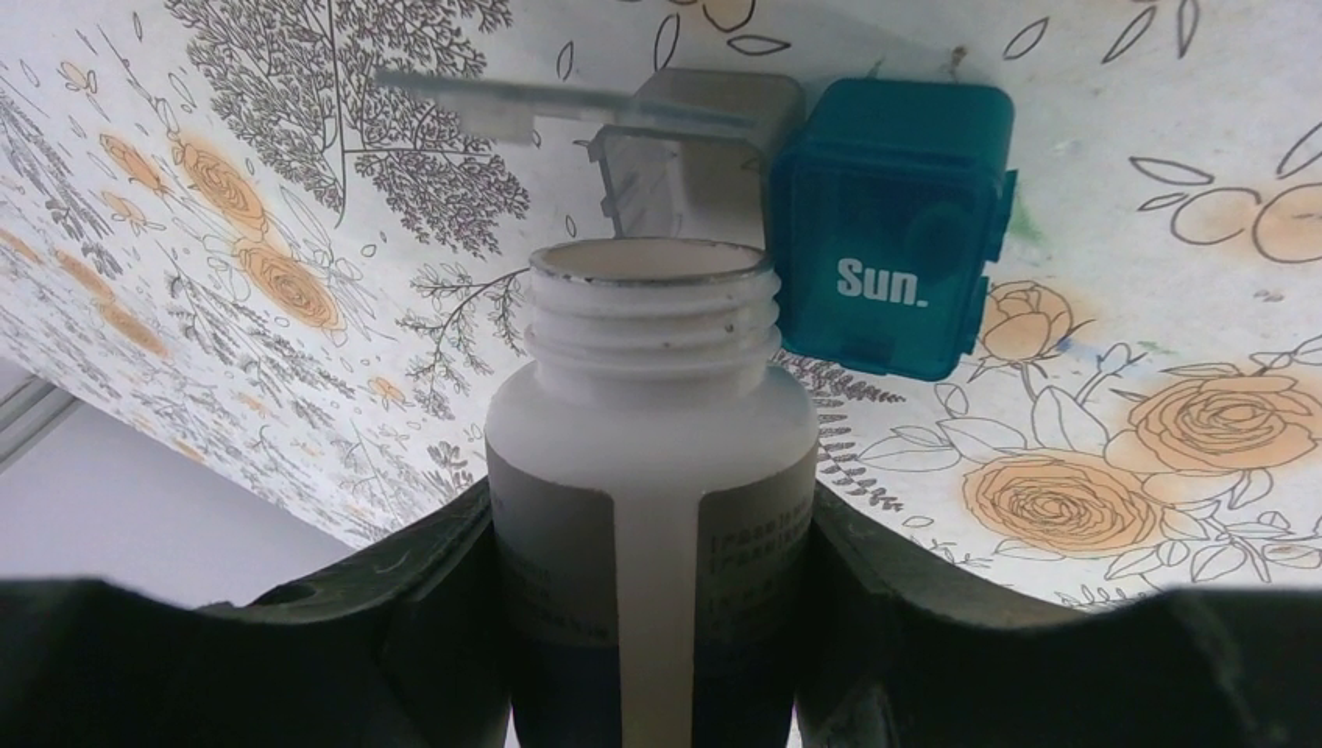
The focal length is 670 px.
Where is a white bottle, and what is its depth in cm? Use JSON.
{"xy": [653, 432], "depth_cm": 8.3}
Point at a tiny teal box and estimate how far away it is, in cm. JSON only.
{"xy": [887, 179], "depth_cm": 8.5}
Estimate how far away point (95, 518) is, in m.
0.580
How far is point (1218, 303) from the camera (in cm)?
10.0
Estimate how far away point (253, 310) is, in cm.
25.5
